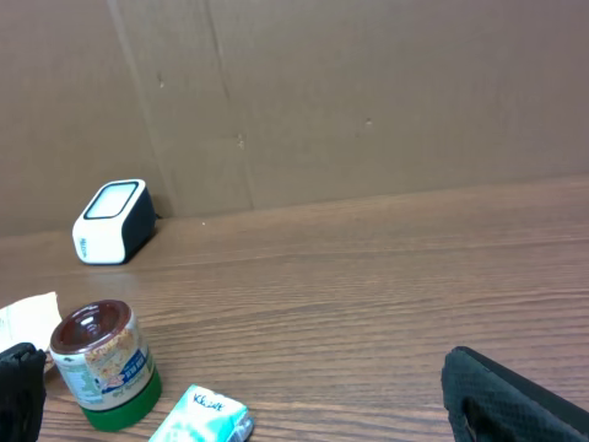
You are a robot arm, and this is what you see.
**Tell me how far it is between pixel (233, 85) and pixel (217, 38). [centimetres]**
Approximately 6.7 cm.

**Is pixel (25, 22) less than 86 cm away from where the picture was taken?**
yes

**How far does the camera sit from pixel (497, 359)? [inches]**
Approximately 12.7 in.

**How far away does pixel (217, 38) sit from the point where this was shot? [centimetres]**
55.1 cm or so.

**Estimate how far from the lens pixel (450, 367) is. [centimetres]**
About 9.6 cm.

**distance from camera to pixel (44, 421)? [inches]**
12.6 in, roughly.

